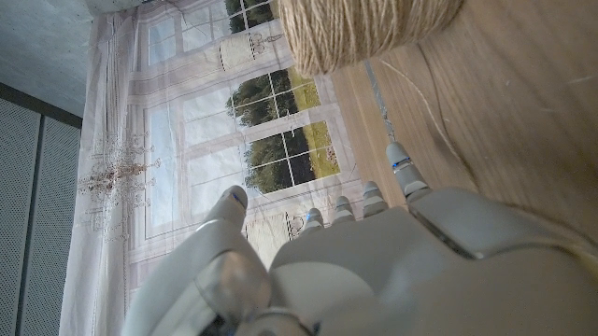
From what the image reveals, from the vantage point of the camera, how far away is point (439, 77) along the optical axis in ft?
0.537

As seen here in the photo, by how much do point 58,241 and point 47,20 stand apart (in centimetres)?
95.7

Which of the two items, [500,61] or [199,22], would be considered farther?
[199,22]

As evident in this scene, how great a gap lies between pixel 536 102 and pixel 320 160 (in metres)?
0.454

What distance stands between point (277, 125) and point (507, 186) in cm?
51.9

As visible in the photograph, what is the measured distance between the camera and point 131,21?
822 mm

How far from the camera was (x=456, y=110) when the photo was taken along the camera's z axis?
0.154 meters

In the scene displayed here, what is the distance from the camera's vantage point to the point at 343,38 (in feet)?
0.420

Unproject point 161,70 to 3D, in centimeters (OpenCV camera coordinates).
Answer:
(-46.4, -33.0, 72.4)

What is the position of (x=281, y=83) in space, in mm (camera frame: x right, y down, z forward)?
(-39, -251, 630)

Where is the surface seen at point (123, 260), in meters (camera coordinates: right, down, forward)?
(-0.456, 0.215, 0.555)

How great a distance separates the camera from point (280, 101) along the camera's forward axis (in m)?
0.615

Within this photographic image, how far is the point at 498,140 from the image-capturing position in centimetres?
12.6

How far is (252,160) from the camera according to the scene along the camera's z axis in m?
0.578

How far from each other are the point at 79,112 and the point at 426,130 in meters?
1.910

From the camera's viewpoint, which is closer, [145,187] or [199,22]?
[145,187]

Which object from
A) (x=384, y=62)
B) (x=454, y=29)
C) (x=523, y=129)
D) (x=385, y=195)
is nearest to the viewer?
(x=523, y=129)

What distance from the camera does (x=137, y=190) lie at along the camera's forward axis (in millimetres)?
610

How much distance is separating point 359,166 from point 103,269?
71.1 cm

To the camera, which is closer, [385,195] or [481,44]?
[481,44]

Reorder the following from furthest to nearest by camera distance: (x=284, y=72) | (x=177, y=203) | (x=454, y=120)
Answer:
(x=284, y=72), (x=177, y=203), (x=454, y=120)

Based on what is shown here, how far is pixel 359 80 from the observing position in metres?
0.358

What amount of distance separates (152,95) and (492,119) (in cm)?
85.2
